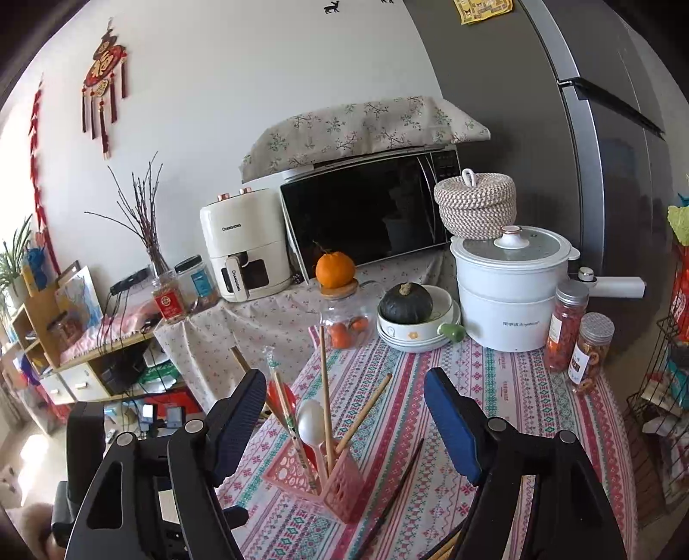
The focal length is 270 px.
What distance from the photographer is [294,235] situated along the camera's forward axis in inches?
23.12

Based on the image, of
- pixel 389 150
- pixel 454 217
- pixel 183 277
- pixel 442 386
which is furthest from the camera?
pixel 183 277

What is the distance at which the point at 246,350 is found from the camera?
0.735 m

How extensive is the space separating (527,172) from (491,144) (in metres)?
0.169

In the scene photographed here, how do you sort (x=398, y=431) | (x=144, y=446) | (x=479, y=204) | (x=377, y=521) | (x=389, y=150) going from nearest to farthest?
(x=144, y=446) → (x=377, y=521) → (x=398, y=431) → (x=479, y=204) → (x=389, y=150)

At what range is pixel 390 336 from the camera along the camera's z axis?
488mm

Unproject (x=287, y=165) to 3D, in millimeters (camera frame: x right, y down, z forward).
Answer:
(-121, -283, 483)

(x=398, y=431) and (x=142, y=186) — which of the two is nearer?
(x=398, y=431)

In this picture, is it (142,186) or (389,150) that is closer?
(389,150)

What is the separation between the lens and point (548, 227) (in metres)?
0.509

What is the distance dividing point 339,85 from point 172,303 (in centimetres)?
90.6

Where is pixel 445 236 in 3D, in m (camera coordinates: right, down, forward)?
(0.254, -0.172, 0.636)

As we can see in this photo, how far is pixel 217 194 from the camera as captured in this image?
31.18 inches

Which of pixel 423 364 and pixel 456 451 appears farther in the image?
pixel 423 364

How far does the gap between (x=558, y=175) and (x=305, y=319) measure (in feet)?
2.478

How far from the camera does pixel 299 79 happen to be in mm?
670

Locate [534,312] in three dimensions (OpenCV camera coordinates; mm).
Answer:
(295, 15, 340)

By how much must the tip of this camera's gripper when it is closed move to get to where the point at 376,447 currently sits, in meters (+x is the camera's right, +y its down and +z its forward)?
(0.040, 0.166, 0.202)

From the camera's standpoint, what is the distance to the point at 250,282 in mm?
672

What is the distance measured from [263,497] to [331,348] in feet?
1.129

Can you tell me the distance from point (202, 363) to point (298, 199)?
54.7 cm

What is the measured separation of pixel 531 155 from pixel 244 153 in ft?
2.863

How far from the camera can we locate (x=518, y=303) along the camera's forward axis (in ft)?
1.131

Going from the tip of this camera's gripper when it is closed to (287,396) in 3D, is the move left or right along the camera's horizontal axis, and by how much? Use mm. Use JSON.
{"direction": "left", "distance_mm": 63}

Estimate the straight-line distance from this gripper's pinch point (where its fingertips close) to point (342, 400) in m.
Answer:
0.326

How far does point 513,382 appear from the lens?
35.2cm

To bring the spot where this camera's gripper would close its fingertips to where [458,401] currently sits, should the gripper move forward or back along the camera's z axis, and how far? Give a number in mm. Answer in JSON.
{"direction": "back", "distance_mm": 45}
